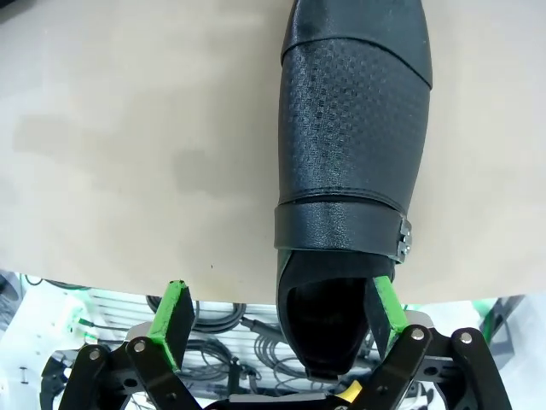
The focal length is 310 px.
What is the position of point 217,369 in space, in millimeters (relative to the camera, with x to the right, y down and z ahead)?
(-138, 375, 670)

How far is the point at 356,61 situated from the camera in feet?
0.44

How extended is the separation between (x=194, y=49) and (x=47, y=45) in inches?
4.85

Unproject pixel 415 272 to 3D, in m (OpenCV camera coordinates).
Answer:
(0.130, 0.055, 0.264)

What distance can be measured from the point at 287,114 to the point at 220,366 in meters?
0.67

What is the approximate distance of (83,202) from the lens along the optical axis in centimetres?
24.3

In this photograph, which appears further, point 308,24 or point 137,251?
point 137,251

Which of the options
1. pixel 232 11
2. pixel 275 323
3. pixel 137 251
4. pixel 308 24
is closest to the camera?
pixel 308 24

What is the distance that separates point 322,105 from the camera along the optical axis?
138mm

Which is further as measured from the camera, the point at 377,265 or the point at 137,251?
the point at 137,251

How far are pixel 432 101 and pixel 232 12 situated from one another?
0.14 metres

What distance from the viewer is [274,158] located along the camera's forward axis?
210 mm

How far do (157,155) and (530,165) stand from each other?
11.75 inches

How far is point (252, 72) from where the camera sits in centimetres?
17.7

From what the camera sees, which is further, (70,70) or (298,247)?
(70,70)

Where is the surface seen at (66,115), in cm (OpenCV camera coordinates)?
(-16.2, -7.6, 19.6)

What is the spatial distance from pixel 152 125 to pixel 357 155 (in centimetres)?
14.3

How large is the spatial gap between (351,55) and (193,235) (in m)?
0.19

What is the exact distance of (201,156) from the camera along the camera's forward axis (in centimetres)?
21.3

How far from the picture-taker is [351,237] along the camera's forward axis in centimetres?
13.3

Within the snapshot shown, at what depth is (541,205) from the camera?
0.692 ft

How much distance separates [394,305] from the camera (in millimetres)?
106

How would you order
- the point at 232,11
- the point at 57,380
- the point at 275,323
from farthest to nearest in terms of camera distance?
the point at 57,380 > the point at 275,323 > the point at 232,11
